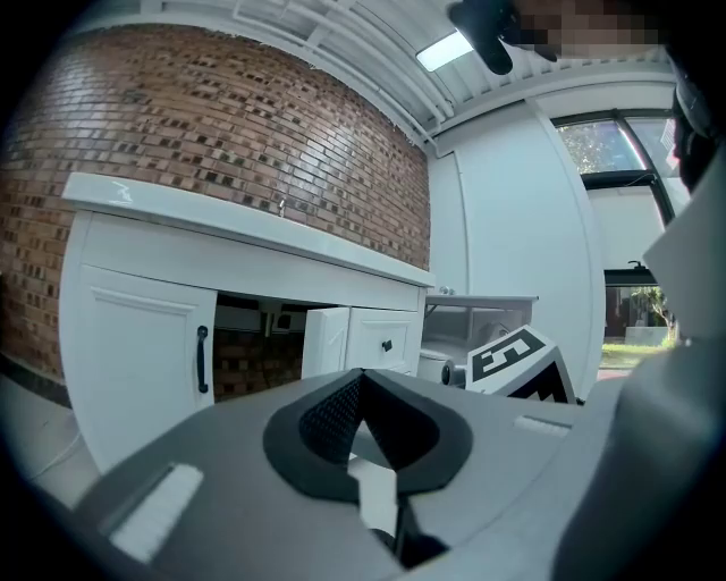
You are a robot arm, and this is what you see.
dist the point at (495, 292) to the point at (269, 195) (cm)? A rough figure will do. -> 163 centimetres
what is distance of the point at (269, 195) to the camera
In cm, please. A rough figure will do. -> 71 centimetres
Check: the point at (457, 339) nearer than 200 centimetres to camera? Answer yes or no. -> Yes
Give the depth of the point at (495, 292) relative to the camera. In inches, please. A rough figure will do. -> 46 inches
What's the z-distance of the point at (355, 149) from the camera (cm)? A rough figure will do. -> 107 centimetres
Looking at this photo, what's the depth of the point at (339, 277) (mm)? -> 404 millimetres
